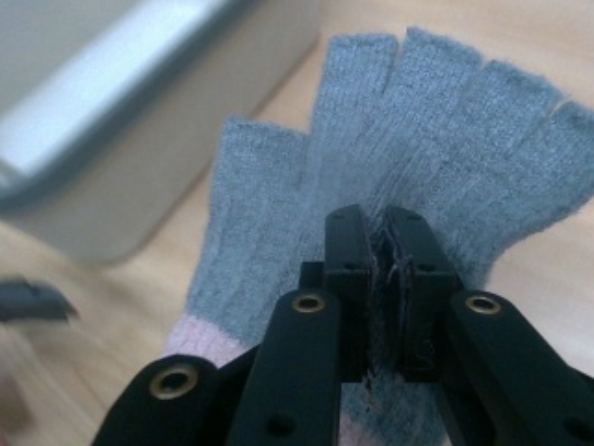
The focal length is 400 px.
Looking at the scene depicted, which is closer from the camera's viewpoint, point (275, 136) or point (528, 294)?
point (275, 136)

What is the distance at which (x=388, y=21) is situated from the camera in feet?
1.053

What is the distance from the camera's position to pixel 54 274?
25.2cm

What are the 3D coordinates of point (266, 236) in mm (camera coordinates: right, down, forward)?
(-8, 4, 115)

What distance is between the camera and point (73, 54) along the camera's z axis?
34.3 centimetres

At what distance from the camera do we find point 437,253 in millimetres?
78

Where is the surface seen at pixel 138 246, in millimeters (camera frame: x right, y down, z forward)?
(-92, 14, 245)

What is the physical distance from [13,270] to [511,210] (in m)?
0.277

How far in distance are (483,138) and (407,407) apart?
7.0 centimetres

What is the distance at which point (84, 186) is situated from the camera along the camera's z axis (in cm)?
19.0

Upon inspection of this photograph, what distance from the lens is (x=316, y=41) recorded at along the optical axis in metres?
0.319

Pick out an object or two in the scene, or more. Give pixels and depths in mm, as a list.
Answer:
- fingerless glove (422,157): 107 mm

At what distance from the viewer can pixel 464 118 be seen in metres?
0.109

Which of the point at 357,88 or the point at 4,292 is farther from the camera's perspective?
the point at 4,292

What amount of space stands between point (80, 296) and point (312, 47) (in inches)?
9.31

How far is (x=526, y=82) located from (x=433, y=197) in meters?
0.048

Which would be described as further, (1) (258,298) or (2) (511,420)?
(1) (258,298)

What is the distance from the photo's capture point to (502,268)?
8.20 inches
